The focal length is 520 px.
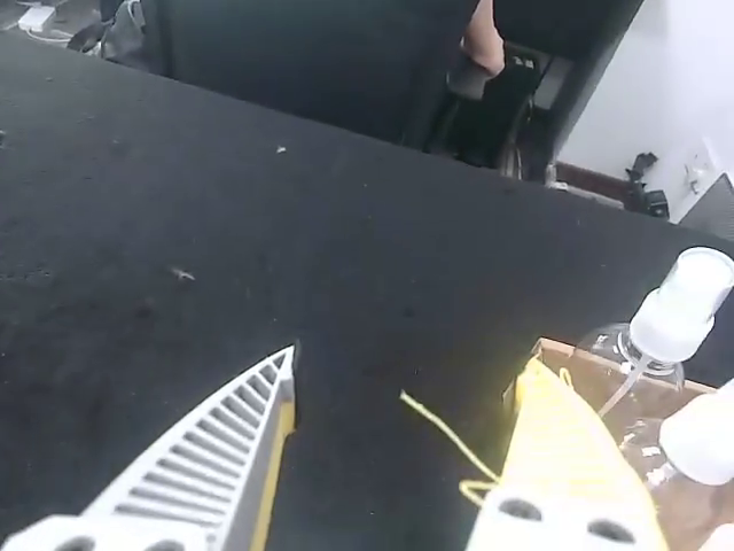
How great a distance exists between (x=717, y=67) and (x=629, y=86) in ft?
0.866

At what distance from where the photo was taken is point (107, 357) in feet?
0.860

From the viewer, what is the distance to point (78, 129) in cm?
37.8

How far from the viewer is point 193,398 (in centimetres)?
25.6

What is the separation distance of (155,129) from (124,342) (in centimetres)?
19.1

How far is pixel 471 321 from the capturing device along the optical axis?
1.046 ft

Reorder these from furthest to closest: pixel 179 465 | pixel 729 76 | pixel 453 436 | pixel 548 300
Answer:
pixel 729 76 > pixel 548 300 > pixel 453 436 > pixel 179 465

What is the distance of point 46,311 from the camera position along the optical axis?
10.77 inches

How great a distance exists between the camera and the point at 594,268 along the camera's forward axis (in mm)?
373

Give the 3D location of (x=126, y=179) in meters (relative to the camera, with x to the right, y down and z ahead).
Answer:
(-0.152, -0.059, 0.350)

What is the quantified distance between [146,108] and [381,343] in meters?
0.268

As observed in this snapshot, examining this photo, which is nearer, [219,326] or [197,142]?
[219,326]

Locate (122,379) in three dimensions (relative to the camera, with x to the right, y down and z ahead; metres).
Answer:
(-0.113, 0.054, 0.256)

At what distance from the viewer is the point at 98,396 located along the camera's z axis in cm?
24.8

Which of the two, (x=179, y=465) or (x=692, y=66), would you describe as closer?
(x=179, y=465)

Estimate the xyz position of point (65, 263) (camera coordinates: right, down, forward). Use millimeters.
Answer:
(-162, -3, 296)

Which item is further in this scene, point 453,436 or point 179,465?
point 453,436

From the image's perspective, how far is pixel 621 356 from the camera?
207 mm

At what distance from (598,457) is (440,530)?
0.170 meters

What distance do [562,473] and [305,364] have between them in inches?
7.97

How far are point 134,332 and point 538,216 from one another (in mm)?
295

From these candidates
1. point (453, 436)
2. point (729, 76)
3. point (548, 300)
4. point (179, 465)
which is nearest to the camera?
point (179, 465)

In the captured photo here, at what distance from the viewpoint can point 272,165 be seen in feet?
1.267
